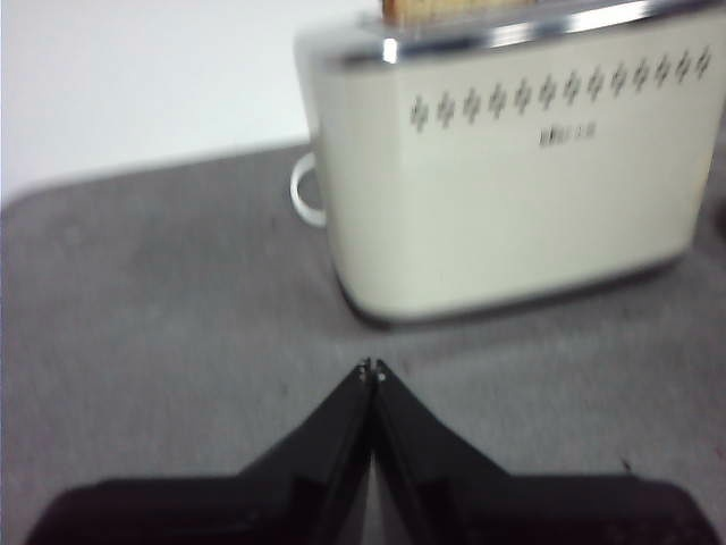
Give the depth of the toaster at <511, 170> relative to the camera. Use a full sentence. From the look of it, the toaster at <511, 170> is 0.280 m from the camera.
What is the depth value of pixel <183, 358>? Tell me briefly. The camera is separated from pixel <183, 358> by 0.351 m.
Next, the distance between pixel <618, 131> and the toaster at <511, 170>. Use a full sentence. The estimated distance from the toaster at <511, 170> to pixel <618, 131> is 0.064 m.
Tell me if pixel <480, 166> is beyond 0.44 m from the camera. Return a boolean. false
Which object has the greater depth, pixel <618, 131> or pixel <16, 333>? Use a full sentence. Between pixel <618, 131> and pixel <16, 333>, the greater distance from the camera belongs to pixel <16, 333>.
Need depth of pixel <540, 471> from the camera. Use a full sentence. The estimated depth of pixel <540, 471> from the camera is 0.247 m.
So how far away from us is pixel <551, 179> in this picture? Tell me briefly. The z-distance from the camera to pixel <551, 179> is 0.289 m.
